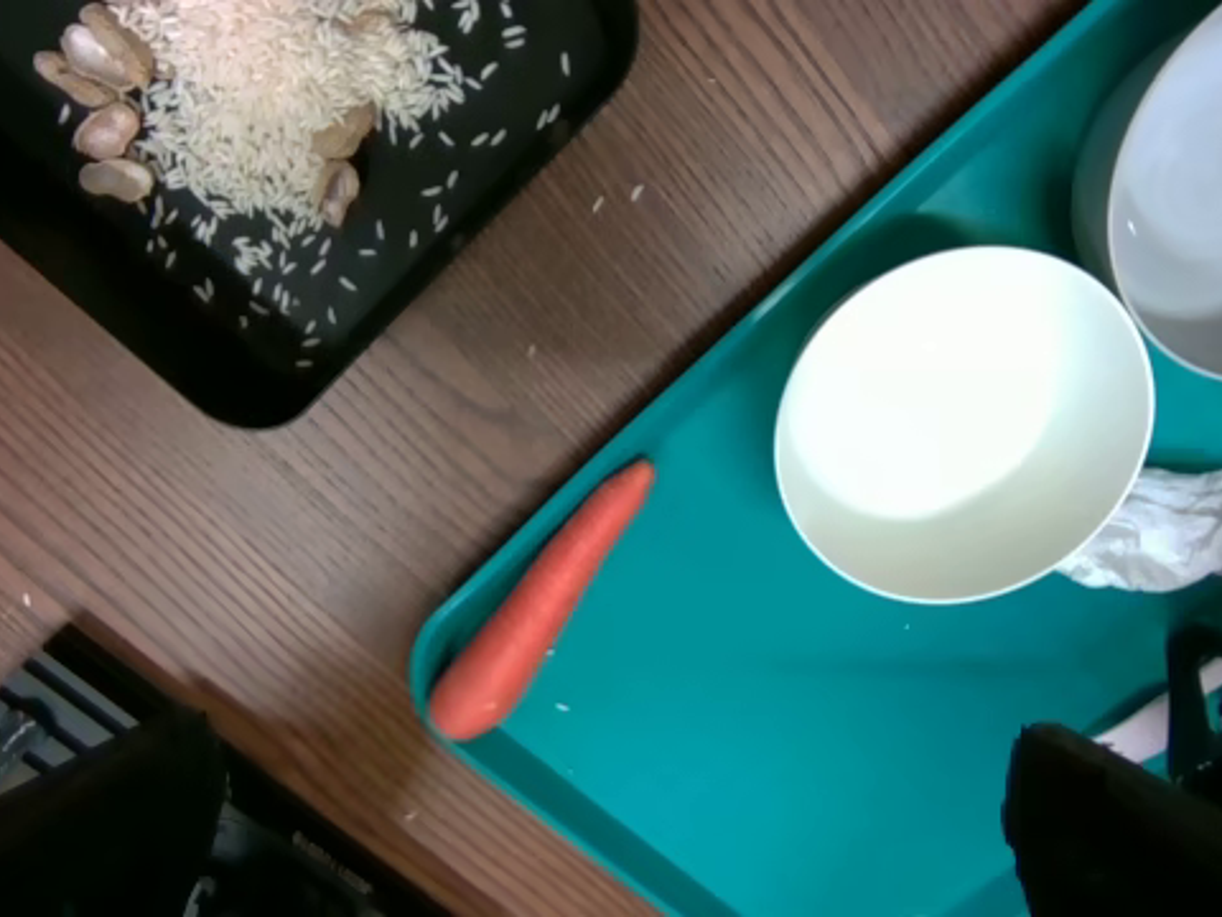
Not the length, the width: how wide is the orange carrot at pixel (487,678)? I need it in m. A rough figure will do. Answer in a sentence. The orange carrot at pixel (487,678) has a width of 0.02 m.
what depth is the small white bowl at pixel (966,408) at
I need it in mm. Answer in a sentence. The distance between the lens and the small white bowl at pixel (966,408) is 300 mm.
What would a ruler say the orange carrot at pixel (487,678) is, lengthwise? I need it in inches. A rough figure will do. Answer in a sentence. In the real world, the longest dimension of the orange carrot at pixel (487,678) is about 5 in.
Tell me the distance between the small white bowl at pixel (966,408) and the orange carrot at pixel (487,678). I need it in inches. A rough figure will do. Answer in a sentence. The distance of the small white bowl at pixel (966,408) from the orange carrot at pixel (487,678) is about 8 in.
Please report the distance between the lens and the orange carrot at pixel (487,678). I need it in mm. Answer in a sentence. In camera coordinates, the orange carrot at pixel (487,678) has a depth of 315 mm.
